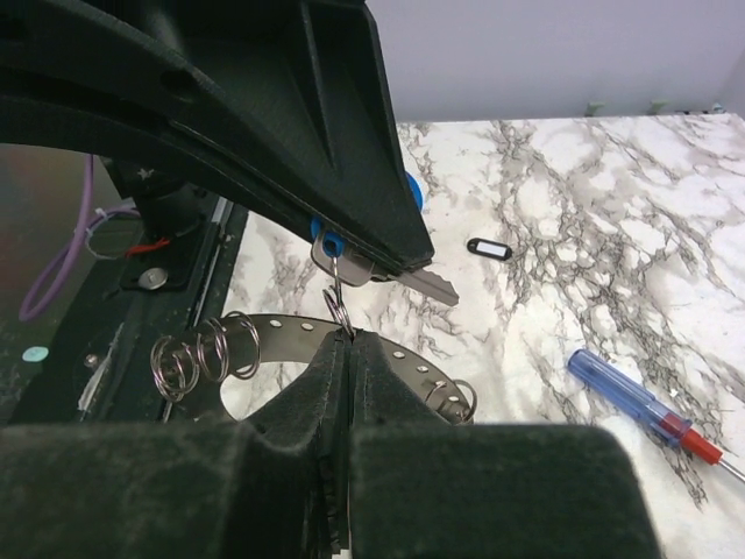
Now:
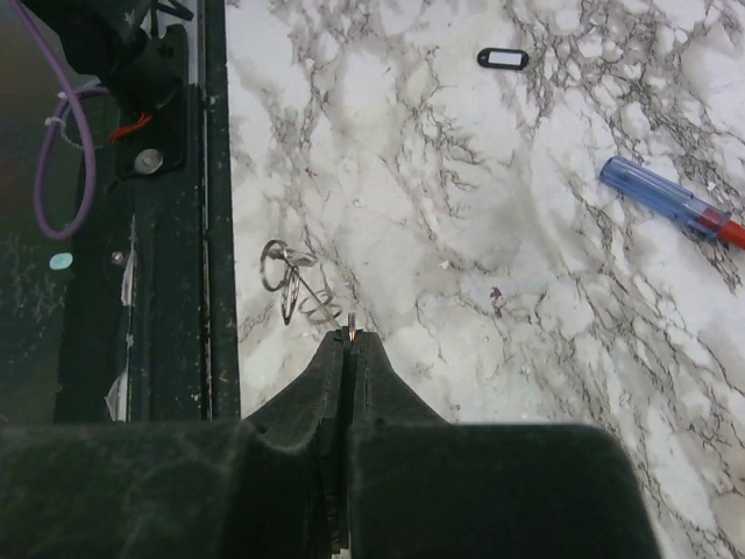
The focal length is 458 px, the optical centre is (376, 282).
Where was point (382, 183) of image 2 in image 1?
hidden
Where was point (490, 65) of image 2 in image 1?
[478, 252]
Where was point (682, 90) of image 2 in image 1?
[646, 301]
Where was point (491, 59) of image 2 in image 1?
[479, 248]
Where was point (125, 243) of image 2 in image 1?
[103, 348]
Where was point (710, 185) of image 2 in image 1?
[672, 392]
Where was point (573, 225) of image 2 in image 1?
[539, 408]
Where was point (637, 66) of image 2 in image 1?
[606, 275]
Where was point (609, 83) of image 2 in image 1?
[581, 284]
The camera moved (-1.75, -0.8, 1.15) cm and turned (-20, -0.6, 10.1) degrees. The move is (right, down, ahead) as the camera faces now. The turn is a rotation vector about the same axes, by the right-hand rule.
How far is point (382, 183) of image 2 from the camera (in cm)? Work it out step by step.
In image 1: hidden, so can't triangulate
Depth ≈ 40.5 cm
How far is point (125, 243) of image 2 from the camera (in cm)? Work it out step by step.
In image 1: (103, 348)
Lens distortion: small
Without the rotation = (103, 348) rotated by (20, 0.6, -10.1) degrees = (113, 234)
Parallax in x = 113 − 125 = -12 px
Pixels from centre = 113 − 376 = -263 px
Depth = (focal length × move right − pixels from centre × move ahead) / parallax = (458 × (-1.75) − (-263) × 1.15) / (-12) = (-801.5 − (-302.45)) / (-12) = -499.05 / (-12) = 41.6 cm
